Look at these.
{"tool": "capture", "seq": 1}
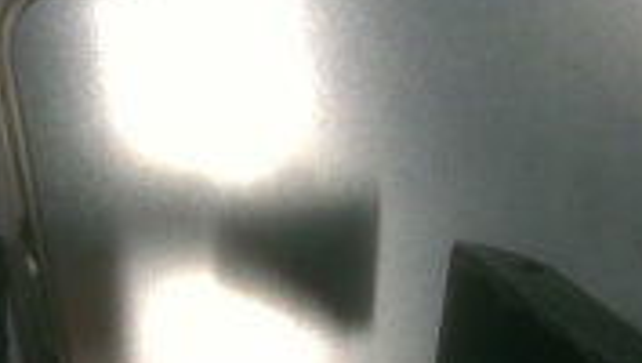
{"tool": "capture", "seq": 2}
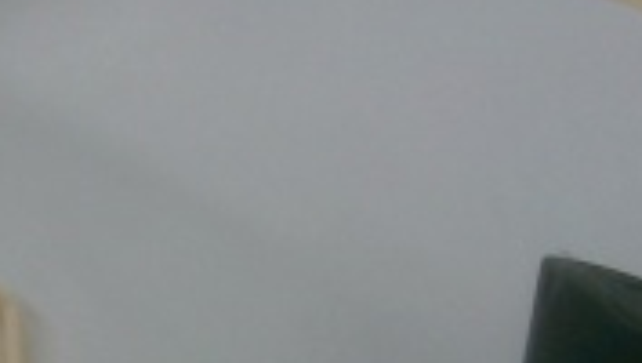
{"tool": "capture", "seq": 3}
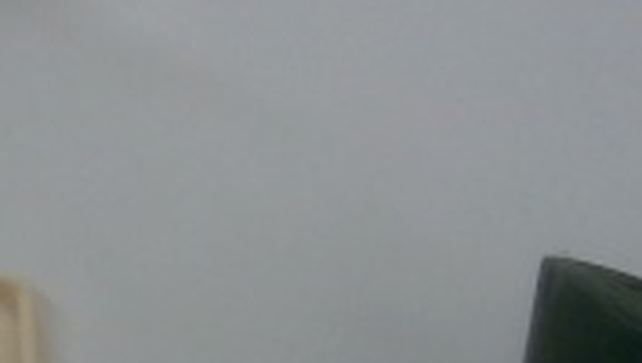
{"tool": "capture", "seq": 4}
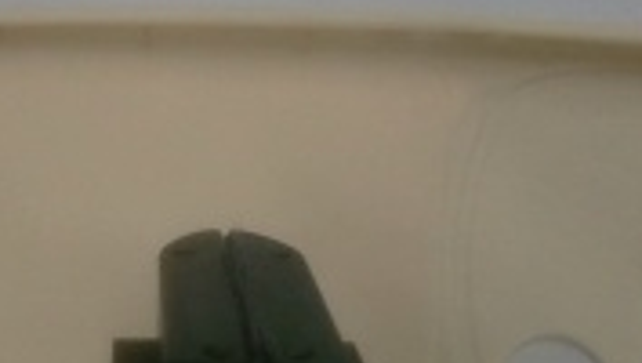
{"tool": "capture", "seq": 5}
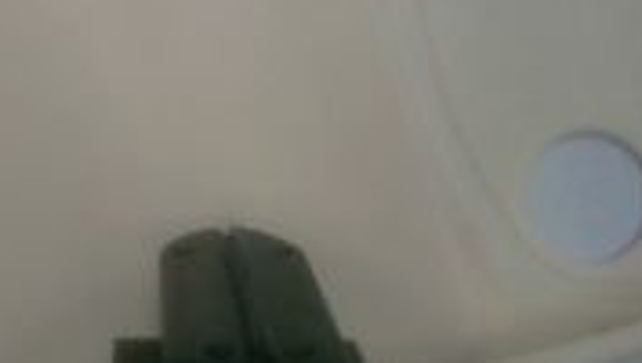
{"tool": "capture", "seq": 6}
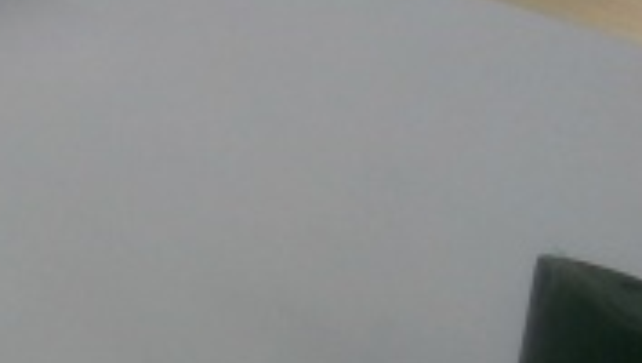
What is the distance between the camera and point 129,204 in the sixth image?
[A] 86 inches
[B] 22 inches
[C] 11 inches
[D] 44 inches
[C]
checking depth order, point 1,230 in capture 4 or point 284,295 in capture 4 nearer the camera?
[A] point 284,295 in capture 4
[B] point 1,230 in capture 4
[A]
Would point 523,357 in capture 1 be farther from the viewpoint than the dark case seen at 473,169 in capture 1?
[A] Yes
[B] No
[B]
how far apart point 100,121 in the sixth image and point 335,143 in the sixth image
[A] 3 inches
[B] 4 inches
[B]
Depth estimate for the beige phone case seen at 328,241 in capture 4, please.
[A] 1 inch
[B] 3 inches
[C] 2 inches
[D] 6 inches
[D]
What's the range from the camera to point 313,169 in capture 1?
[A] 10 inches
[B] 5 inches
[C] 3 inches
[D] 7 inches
[B]
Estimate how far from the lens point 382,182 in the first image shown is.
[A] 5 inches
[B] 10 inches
[A]
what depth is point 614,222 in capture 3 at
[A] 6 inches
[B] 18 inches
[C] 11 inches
[C]
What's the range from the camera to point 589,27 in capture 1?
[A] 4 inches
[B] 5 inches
[B]
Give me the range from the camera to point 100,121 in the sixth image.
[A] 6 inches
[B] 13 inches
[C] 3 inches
[B]
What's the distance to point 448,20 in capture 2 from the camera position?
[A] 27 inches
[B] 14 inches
[B]
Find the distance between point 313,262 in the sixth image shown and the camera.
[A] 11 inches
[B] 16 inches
[A]
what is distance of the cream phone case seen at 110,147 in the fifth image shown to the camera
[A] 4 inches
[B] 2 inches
[A]
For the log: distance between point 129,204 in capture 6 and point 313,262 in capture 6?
3 inches
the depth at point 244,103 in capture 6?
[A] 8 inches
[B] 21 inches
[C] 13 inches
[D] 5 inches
[C]
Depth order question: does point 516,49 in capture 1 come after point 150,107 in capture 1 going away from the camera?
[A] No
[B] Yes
[B]
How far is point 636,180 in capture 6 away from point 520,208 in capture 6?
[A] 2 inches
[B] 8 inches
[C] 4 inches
[A]
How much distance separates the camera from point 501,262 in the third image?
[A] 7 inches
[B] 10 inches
[B]
